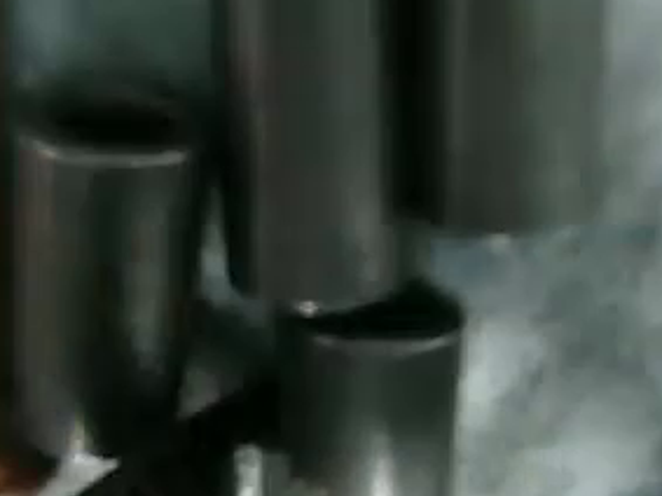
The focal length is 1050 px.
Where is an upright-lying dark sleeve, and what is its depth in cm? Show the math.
Position in the image: (373, 457)
Endpoints: (285, 456), (453, 467)
Size in pixels = √((453 − 285)² + (467 − 456)²) = 168 px
Real size ≈ 1.7 cm
Depth = focal length × real size / size in pixels = 1050 × 1.7 / 168 = 10.6 cm
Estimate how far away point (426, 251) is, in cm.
10.7
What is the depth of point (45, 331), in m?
0.10
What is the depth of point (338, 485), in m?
0.10
